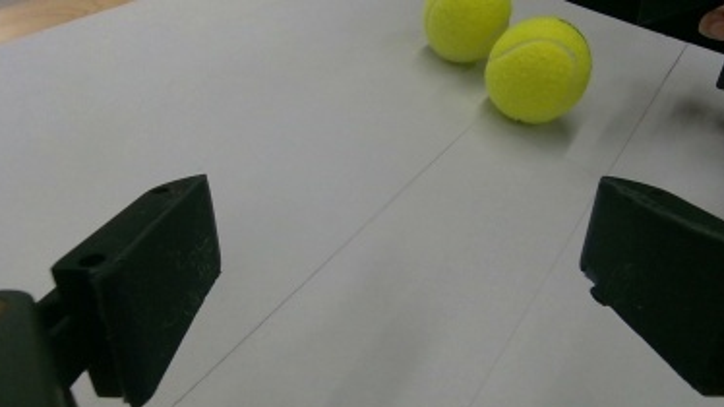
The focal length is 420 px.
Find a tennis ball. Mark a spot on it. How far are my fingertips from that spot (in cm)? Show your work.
Where the fingertips would meet: at (391, 214), depth ≈ 10.8 cm
Tennis ball: at (541, 62), depth ≈ 25.3 cm
Forward = object depth − fingertip depth = 25.3 − 10.8 = 14.5 cm
Right of the fingertips ≈ 9.7 cm
Down from the fingertips ≈ -9.8 cm
Total distance = √(forward² + right² + down²) = √(14.5² + 9.7² + (-9.8)²) = 20.0 cm
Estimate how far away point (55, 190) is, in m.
0.221
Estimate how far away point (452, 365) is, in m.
0.184
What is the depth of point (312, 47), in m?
0.337
